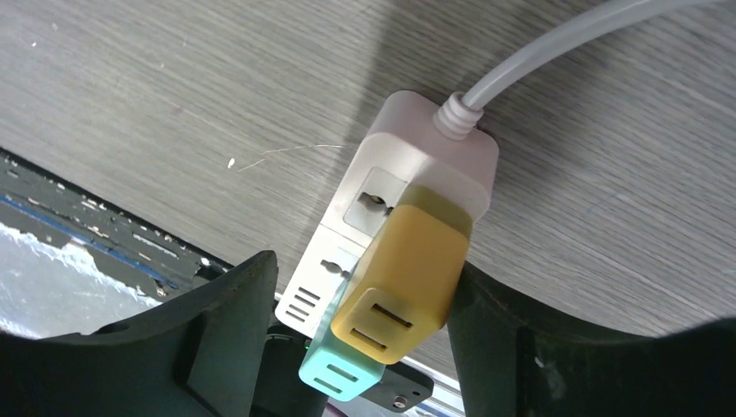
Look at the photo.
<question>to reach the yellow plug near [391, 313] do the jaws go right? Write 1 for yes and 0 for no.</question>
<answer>1</answer>
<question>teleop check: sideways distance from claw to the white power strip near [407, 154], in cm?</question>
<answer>I'd say 1.7 centimetres to the right.</answer>
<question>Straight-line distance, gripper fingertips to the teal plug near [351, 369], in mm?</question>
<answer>Estimated at 43 millimetres.</answer>
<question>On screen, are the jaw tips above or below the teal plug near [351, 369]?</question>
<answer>The jaw tips appear above the teal plug near [351, 369] in the image.</answer>
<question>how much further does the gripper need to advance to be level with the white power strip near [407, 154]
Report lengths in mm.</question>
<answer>I'd say 10 millimetres.</answer>
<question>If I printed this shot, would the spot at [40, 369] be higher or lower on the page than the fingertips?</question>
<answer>In the shot, the spot at [40, 369] appears lower than the fingertips.</answer>
